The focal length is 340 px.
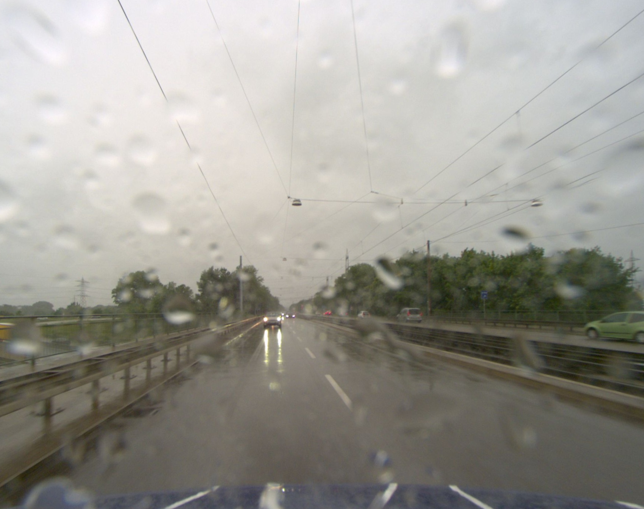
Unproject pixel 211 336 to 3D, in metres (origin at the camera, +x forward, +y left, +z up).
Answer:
(14.49, 4.97, -3.63)

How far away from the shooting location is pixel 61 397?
4.07m

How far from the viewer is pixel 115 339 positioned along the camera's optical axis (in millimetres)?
12686

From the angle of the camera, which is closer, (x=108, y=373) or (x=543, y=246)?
(x=108, y=373)

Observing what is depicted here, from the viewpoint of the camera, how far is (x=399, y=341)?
54.0 ft

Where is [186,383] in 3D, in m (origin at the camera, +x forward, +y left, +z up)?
(7.37, 3.18, -2.98)

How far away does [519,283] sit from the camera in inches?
1629

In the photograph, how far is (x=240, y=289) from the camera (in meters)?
76.8

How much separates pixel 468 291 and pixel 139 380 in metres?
47.5

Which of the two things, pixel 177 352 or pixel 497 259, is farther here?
pixel 497 259

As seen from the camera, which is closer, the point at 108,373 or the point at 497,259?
the point at 108,373

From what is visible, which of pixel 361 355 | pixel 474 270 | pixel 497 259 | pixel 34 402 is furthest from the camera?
pixel 474 270

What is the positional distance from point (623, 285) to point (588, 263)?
5.17m

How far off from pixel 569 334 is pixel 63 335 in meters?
27.3

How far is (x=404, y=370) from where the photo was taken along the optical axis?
28.6ft

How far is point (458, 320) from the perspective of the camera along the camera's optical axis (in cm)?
4848

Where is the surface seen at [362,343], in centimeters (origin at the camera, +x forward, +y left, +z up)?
(1599, -178, -416)

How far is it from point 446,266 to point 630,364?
161 ft

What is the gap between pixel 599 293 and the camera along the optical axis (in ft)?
181

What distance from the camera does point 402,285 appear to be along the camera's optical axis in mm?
70150

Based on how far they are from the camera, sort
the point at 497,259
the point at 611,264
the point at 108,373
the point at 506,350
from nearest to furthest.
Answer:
the point at 108,373, the point at 506,350, the point at 497,259, the point at 611,264

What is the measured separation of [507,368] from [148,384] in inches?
337

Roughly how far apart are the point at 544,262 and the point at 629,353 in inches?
1275
